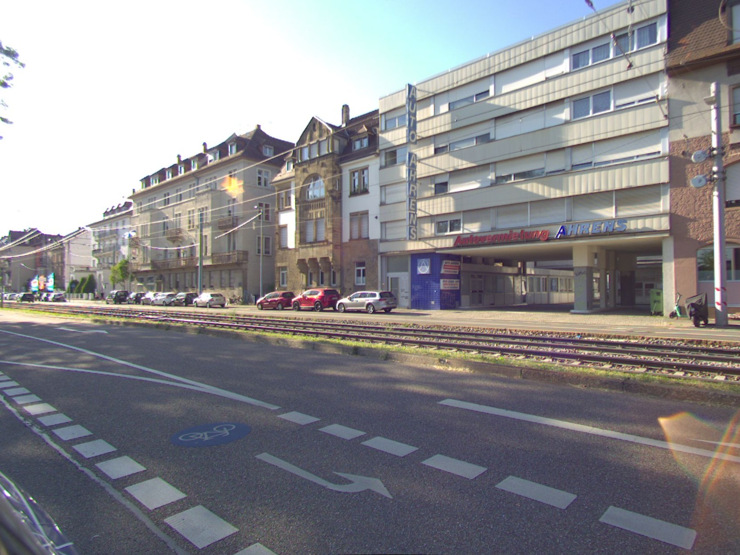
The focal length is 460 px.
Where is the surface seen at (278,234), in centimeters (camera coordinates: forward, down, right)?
(4526, -410, -882)

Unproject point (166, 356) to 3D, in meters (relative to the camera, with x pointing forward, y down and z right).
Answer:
(9.84, 1.60, -4.24)

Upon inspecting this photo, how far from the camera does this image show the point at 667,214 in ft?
71.9

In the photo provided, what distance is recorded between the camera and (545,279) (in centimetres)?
4424

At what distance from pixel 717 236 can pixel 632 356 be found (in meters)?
11.3

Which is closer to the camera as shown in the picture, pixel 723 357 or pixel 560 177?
pixel 723 357

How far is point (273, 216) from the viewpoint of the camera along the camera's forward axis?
52.8 meters

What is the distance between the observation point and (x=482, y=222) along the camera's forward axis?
29480 millimetres

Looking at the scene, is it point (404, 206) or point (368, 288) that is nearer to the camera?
point (404, 206)

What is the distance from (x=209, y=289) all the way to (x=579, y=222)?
1692 inches

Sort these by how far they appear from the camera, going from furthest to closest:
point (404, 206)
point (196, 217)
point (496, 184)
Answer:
point (196, 217) > point (404, 206) > point (496, 184)

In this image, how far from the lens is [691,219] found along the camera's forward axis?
21.3 metres

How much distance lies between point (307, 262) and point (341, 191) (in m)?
6.62

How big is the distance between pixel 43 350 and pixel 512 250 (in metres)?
25.1

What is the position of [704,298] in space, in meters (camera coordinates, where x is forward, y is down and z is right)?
(18.24, 0.84, 13.68)

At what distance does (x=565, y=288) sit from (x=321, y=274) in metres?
25.8

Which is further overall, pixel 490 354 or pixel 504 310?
pixel 504 310

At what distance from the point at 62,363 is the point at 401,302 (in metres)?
26.4

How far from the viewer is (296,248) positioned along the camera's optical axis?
4151 cm

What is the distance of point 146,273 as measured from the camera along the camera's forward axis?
2665 inches

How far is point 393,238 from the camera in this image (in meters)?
34.8

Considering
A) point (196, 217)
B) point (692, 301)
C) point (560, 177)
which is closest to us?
point (692, 301)

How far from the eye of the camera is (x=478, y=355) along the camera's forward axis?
11.3 metres
